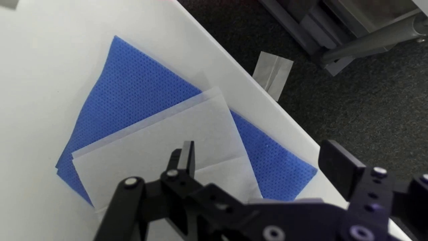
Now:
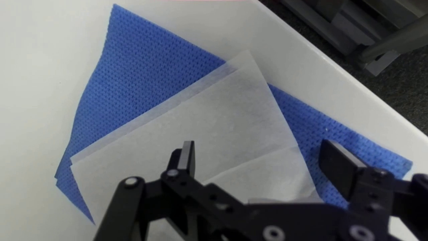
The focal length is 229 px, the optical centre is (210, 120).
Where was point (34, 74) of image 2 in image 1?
[37, 81]
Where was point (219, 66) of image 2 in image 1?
[196, 95]
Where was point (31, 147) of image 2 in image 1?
[33, 141]
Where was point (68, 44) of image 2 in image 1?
[70, 59]
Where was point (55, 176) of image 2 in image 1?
[56, 166]
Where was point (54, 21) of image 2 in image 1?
[57, 38]
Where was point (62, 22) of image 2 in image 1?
[65, 40]
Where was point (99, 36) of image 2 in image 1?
[99, 56]
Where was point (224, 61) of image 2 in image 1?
[200, 91]
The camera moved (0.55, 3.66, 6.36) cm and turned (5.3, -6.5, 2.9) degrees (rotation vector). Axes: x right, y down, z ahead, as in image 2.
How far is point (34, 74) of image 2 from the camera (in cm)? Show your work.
In image 1: (37, 81)
Lens distortion: small
Without the rotation = (37, 81) rotated by (-5.3, 6.5, -2.9) degrees = (75, 112)
Parallax in x = 75 − 34 = 41 px
Pixels from centre = 75 − 210 = -135 px
Depth = (focal length × move right − pixels from centre × move ahead) ÷ parallax = (229 × 0.55 − (-135) × 6.36) ÷ 41 = (125.95 − (-858.6)) ÷ 41 = 984.55 ÷ 41 = 24.0 cm
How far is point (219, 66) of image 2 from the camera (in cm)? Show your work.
In image 1: (196, 95)
Lens distortion: small
Without the rotation = (196, 95) rotated by (-5.3, 6.5, -2.9) degrees = (221, 116)
Parallax in y = 116 − 66 = 50 px
Pixels from centre = 116 − 120 = -4 px
Depth = (focal length × move down − pixels from centre × move ahead) ÷ parallax = (229 × 3.66 − (-4) × 6.36) ÷ 50 = (838.14 − (-25.44)) ÷ 50 = 863.58 ÷ 50 = 17.3 cm
